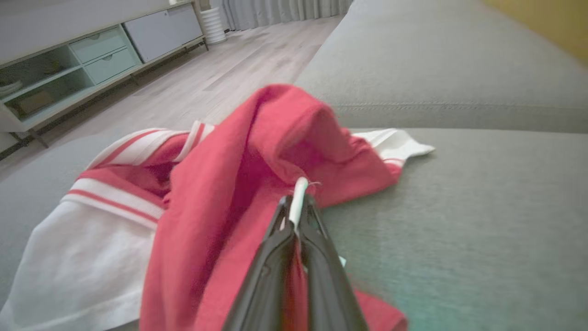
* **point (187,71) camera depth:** 207 centimeters
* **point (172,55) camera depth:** 252 centimeters
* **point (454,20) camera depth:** 56 centimeters
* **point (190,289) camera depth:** 9 centimeters
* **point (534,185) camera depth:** 16 centimeters
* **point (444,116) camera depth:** 36 centimeters
